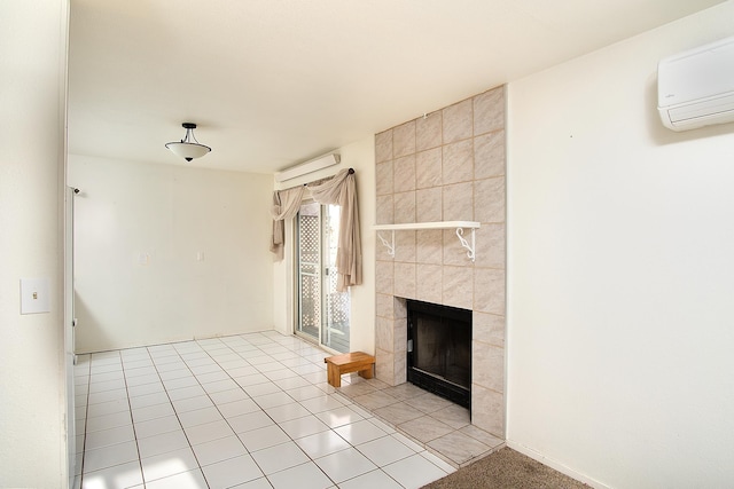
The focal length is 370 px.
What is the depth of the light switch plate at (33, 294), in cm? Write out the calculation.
Endpoints: (35, 278), (35, 314)
Actual size ≈ 13.1 cm
Apparent size = 314 - 278 = 36 px
Depth = focal length × actual size / apparent size = 370 × 13.1 / 36 = 134.6 cm
